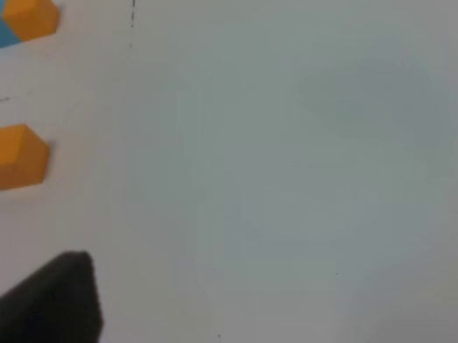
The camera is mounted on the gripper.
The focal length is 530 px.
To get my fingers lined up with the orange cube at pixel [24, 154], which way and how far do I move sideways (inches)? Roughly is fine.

7 in left

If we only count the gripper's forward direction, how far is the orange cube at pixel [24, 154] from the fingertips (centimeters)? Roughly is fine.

about 27 cm

